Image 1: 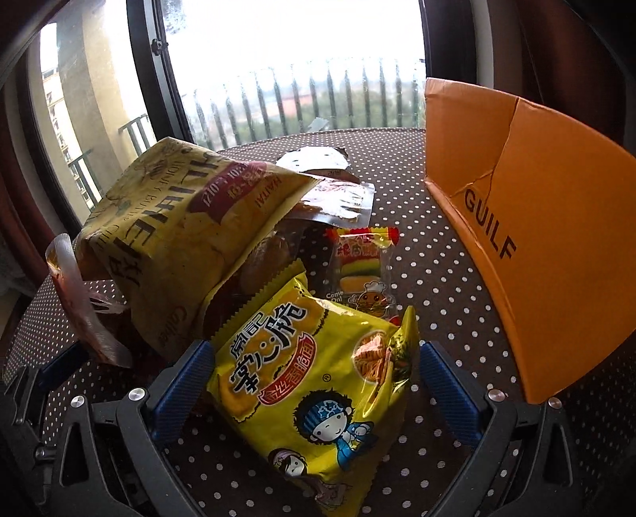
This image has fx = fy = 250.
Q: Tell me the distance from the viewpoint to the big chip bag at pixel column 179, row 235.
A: approximately 113 mm
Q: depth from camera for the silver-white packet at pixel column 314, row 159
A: approximately 242 mm
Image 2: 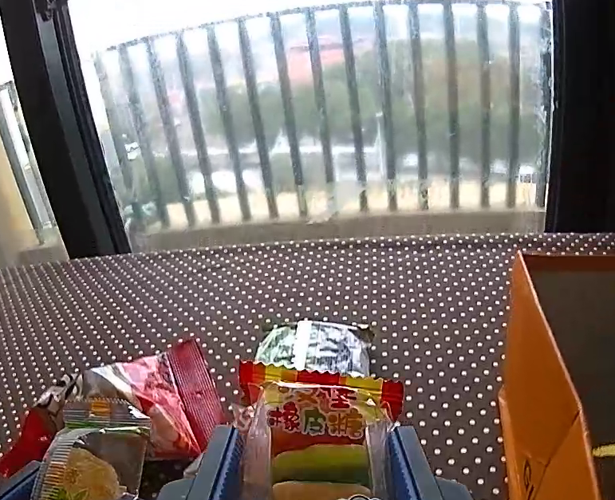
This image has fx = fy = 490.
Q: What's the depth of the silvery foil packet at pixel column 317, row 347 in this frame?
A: approximately 334 mm
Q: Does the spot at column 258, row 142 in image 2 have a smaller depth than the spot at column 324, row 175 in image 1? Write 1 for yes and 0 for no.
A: 0
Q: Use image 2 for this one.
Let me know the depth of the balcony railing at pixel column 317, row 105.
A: approximately 668 mm
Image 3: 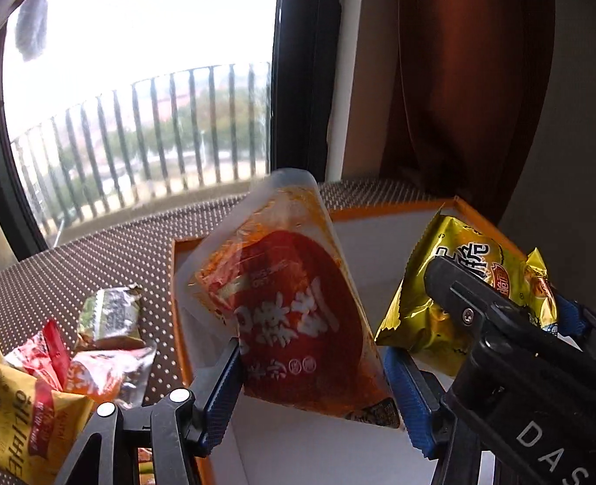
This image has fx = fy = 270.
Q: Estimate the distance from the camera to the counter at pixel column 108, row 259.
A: approximately 351 mm
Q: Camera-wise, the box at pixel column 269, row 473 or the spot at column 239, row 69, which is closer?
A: the box at pixel column 269, row 473
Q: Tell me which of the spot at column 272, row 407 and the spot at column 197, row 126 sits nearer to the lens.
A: the spot at column 272, row 407
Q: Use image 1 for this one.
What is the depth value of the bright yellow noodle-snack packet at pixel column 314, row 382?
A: approximately 88 mm
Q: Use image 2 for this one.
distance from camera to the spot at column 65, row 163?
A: approximately 656 mm
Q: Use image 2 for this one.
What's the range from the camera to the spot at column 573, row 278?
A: approximately 243 mm
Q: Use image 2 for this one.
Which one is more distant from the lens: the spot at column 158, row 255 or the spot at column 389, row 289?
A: the spot at column 158, row 255
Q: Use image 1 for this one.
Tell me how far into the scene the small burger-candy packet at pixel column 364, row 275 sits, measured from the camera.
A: approximately 135 mm
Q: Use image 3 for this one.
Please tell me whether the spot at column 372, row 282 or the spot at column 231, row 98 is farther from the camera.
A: the spot at column 231, row 98
